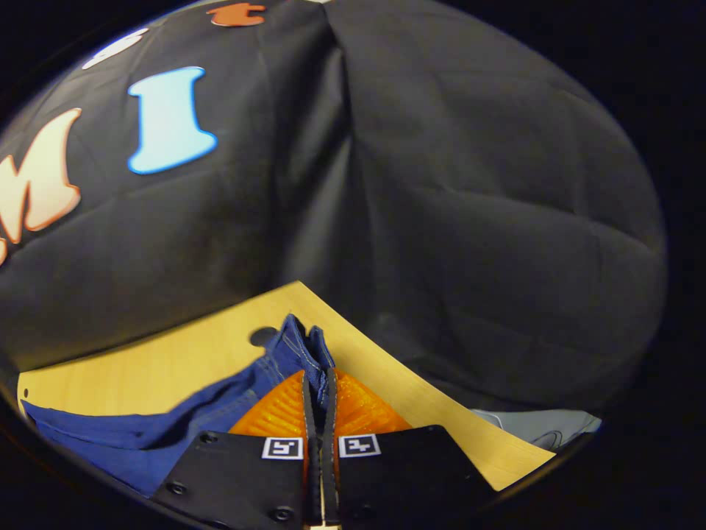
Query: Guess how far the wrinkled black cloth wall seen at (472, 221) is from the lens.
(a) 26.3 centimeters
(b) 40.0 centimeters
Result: (b) 40.0 centimeters
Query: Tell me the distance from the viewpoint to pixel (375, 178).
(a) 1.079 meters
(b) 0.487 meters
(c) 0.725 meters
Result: (b) 0.487 meters
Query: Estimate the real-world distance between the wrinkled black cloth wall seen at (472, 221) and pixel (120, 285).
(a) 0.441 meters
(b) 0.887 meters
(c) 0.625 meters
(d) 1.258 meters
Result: (c) 0.625 meters
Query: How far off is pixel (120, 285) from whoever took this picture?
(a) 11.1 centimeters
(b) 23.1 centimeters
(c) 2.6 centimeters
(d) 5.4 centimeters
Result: (b) 23.1 centimeters
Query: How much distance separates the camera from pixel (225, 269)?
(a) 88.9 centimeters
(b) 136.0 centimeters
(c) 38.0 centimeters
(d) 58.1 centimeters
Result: (c) 38.0 centimeters
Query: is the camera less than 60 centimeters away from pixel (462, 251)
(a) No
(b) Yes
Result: (b) Yes
